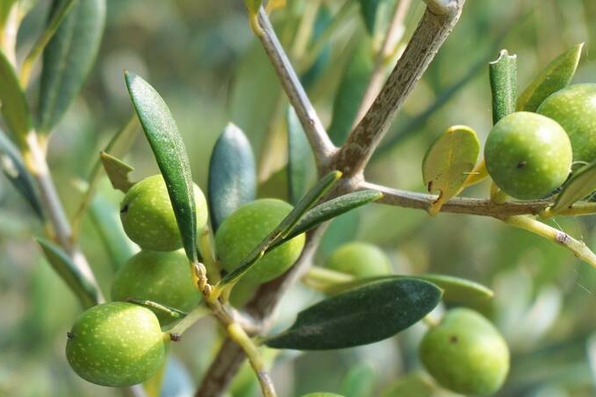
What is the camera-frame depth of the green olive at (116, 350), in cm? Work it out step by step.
Edge pixels: (64, 347), (167, 347)
Real size parallel to the image plane ≈ 2.1 cm
Size in the image = 167 − 64 = 103 px
Focal length ≈ 2540 px
Distance from the camera = focal length × real size / size in the image = 2540 × 2.1 / 103 = 51.8 cm
